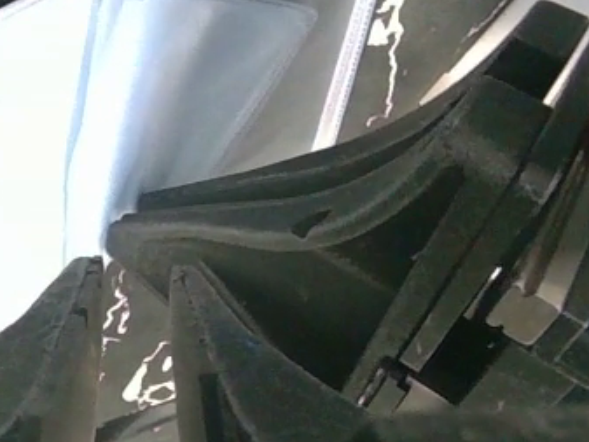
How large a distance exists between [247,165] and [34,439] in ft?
0.533

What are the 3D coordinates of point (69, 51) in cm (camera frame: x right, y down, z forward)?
(-5.0, -3.8, 16.1)

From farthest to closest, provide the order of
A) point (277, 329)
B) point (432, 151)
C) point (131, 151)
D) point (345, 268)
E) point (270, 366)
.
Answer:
point (131, 151)
point (277, 329)
point (345, 268)
point (432, 151)
point (270, 366)

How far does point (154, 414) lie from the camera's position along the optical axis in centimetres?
35.7

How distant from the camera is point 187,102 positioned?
0.623 ft

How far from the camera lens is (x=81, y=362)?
0.333ft

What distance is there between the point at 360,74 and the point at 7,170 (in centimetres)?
12.7

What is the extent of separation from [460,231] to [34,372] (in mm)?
66

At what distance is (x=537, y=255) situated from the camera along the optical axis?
0.116 m

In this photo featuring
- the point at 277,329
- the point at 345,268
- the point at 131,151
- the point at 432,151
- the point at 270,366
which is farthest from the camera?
the point at 131,151

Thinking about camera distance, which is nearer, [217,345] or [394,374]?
[217,345]

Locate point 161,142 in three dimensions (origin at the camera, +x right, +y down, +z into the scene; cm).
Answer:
(-3.5, -2.0, 19.4)

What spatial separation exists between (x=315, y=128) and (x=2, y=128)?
10.2cm

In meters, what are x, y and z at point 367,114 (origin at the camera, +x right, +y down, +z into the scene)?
(0.025, -0.038, 0.275)

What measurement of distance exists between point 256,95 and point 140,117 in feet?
0.114

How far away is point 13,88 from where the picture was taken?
158 millimetres

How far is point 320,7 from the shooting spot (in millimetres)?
200

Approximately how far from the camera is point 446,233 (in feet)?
0.397

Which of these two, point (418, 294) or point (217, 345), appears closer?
point (217, 345)

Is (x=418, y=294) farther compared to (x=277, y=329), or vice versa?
(x=277, y=329)

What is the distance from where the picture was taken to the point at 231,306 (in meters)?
0.117

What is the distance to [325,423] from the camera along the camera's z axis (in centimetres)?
7.4
